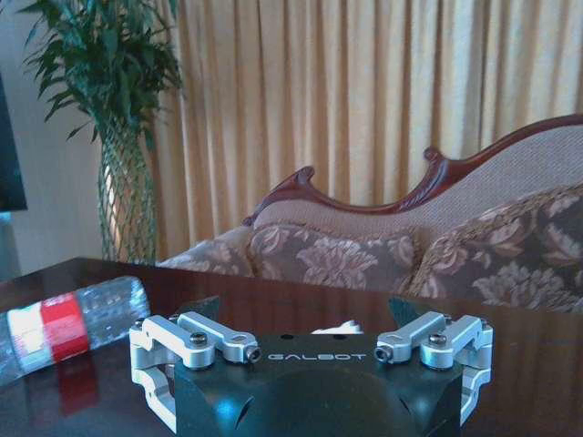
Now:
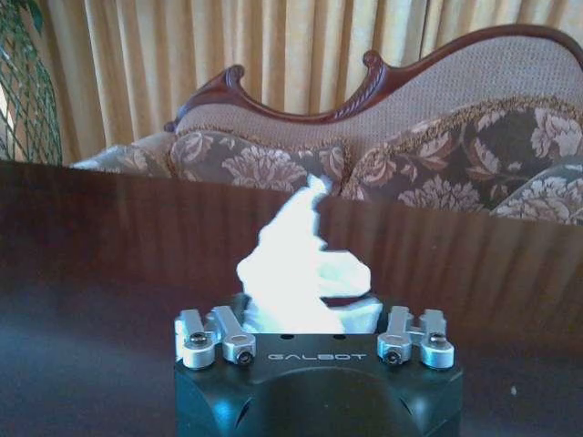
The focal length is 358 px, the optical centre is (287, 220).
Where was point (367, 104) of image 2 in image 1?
[431, 194]
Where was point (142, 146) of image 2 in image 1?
[226, 240]
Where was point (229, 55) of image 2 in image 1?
[298, 156]
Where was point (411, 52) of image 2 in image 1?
[470, 146]
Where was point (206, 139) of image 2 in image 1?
[282, 232]
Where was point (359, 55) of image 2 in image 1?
[419, 150]
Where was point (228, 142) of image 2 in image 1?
[302, 234]
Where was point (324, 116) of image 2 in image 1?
[390, 206]
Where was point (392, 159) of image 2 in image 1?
[462, 246]
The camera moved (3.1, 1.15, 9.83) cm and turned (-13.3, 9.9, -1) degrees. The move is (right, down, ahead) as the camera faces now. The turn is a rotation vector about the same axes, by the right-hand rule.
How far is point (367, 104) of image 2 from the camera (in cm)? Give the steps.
In image 1: (431, 194)
Lens distortion: small
Without the rotation = (431, 194) rotated by (13.3, -9.9, 1) degrees = (369, 113)
Disparity in y = 113 − 104 = 9 px, too small to triangulate
Estimated depth ≈ 145.5 cm
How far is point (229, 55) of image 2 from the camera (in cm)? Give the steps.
In image 1: (298, 156)
Lens distortion: small
Without the rotation = (298, 156) rotated by (13.3, -9.9, 1) degrees = (236, 63)
Disparity in y = 63 − 55 = 8 px, too small to triangulate
Estimated depth ≈ 201.2 cm
